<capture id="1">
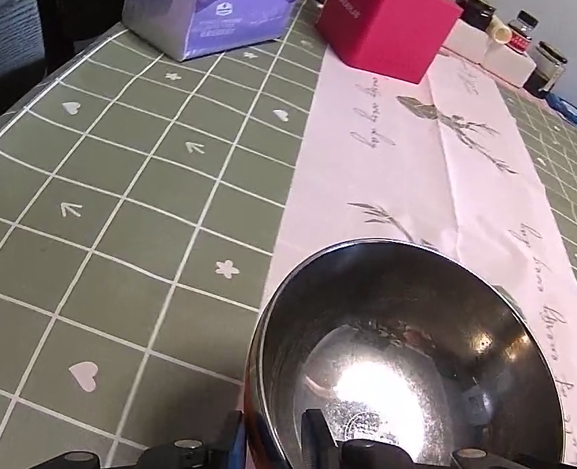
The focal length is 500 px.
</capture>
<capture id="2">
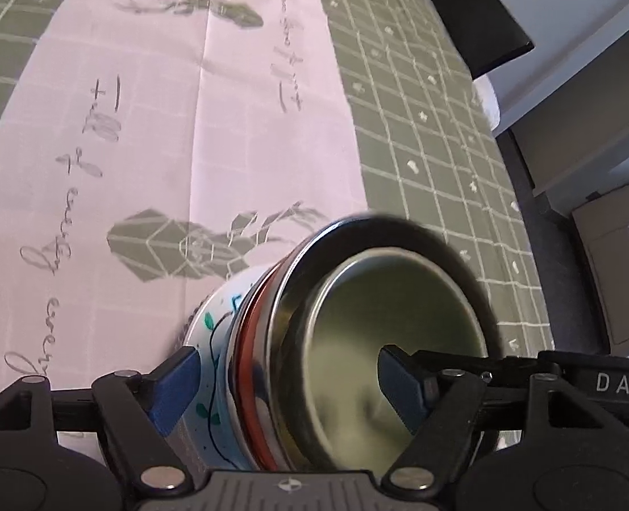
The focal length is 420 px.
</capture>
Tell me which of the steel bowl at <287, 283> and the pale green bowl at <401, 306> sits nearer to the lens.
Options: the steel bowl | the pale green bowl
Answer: the steel bowl
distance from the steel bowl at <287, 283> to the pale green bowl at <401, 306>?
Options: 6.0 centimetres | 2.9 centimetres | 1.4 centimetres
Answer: 6.0 centimetres
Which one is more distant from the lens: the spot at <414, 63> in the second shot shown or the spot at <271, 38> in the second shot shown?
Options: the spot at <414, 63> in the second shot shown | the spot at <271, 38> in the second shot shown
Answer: the spot at <414, 63> in the second shot shown
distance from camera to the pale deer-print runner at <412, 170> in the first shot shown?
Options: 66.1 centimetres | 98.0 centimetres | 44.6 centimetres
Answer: 44.6 centimetres
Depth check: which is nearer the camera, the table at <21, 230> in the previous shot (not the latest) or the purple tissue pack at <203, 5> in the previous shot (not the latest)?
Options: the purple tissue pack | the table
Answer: the table
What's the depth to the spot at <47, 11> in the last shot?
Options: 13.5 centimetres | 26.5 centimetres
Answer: 26.5 centimetres
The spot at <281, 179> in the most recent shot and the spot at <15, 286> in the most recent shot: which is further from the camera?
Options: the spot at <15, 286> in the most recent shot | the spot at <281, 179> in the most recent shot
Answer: the spot at <281, 179> in the most recent shot
